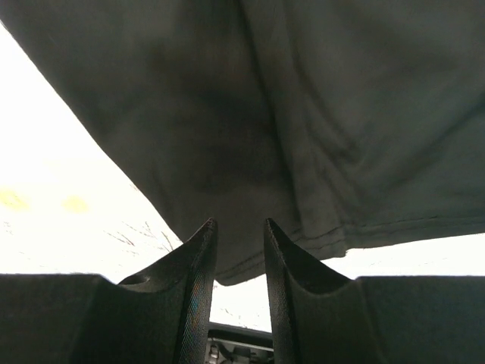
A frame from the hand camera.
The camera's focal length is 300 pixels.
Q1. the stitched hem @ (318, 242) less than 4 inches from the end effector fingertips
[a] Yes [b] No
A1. a

